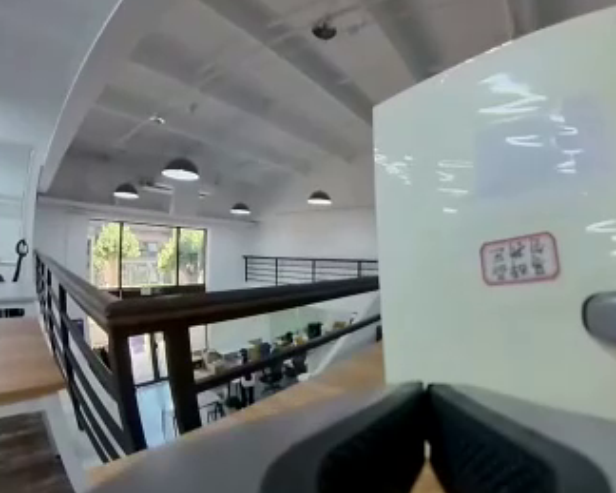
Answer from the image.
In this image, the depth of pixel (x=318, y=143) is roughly 5.6 meters.
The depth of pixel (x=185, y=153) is 6.0 meters.
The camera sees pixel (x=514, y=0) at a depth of 1.5 meters.
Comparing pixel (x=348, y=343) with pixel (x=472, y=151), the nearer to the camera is pixel (x=472, y=151).
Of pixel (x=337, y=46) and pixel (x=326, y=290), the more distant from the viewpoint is pixel (x=337, y=46).
